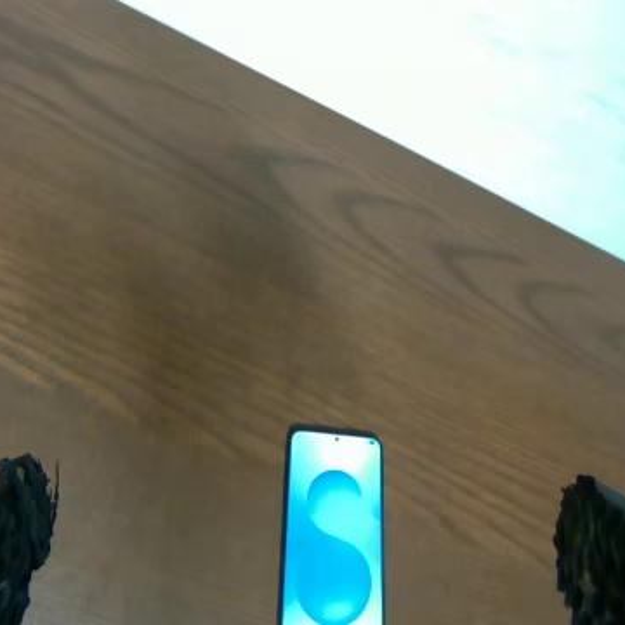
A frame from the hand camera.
Query: fingertips to the phone under 50 centimetres?
a) Yes
b) No
Result: a) Yes
